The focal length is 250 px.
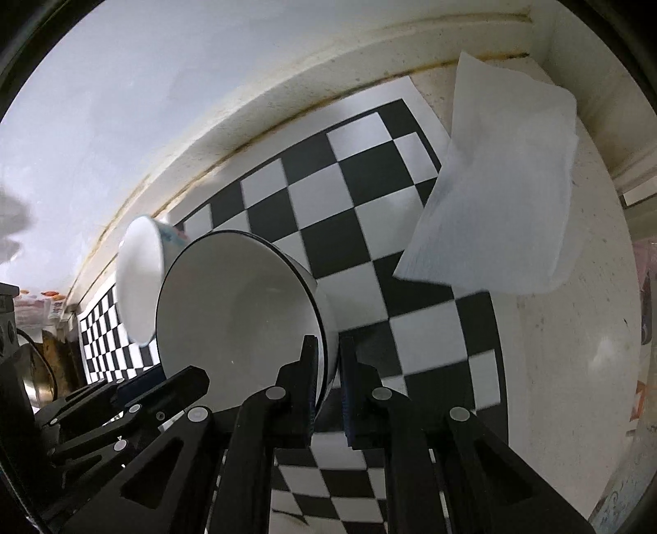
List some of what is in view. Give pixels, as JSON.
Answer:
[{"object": "folded white tissue", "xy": [501, 197]}, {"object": "blue-rimmed bowl", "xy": [140, 279]}]

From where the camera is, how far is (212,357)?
150 mm

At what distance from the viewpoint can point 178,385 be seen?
110 millimetres

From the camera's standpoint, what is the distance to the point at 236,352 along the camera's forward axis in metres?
0.15

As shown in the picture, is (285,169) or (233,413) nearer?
(233,413)

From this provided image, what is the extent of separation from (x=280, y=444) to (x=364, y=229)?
0.13m

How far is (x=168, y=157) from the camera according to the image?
177mm

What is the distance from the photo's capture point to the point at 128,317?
191 mm

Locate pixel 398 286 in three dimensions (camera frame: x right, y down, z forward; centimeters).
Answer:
(4.2, 0.5, 15.0)

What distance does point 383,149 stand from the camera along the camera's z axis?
154mm

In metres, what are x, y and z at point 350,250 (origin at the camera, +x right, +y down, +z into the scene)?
(0.014, -0.018, 0.162)

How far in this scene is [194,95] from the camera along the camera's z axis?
0.13 metres

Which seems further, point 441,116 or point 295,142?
point 295,142

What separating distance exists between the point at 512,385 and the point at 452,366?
0.149 ft

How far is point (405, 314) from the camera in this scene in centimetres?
14.7

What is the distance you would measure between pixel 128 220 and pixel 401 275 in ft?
1.03

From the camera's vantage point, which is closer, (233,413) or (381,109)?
(233,413)

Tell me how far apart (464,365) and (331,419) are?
9.9 cm
